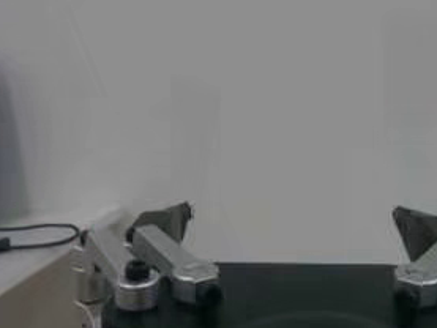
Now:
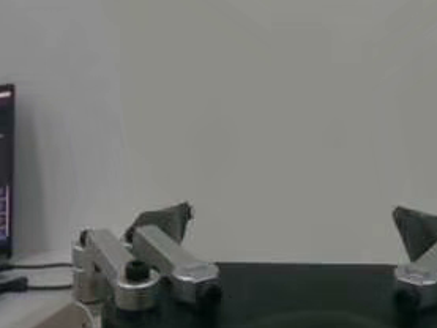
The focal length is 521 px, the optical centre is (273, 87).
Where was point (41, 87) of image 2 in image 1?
[14, 50]
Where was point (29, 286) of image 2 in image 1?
[12, 246]
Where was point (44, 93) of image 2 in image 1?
[18, 57]
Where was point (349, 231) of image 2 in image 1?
[330, 181]
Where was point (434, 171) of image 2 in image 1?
[413, 119]
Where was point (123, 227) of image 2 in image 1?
[105, 188]
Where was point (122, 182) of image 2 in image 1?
[102, 143]
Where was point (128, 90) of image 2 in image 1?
[104, 50]
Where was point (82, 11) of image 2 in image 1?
out of view
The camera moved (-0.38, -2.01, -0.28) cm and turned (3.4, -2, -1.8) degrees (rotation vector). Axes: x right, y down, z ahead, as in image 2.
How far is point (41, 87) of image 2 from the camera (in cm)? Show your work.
Same point in image 1: (14, 50)
Lens distortion: small
With the camera's turn undone = (14, 50) rotated by (-3.4, 2, 1.8) degrees = (38, 74)
Disparity in y = 74 - 87 = -13 px
Pixels from centre = 74 - 87 = -13 px
Depth = (focal length * move down - pixels from centre * move ahead) / disparity = (521 * (-2.01) - (-13) * (-0.28)) / (-13) = (-1047.21 - 3.64) / (-13) = -1050.85 / (-13) = 80.8 cm
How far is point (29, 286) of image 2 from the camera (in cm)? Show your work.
Same point in image 1: (12, 246)
Lens distortion: small
With the camera's turn undone = (12, 246) rotated by (-3.4, 2, 1.8) degrees = (24, 269)
Disparity in y = 269 - 286 = -17 px
Pixels from centre = 269 - 87 = 182 px
Depth = (focal length * move down - pixels from centre * move ahead) / disparity = (521 * (-2.01) - 182 * (-0.28)) / (-17) = (-1047.21 - (-50.96)) / (-17) = -996.25 / (-17) = 58.6 cm
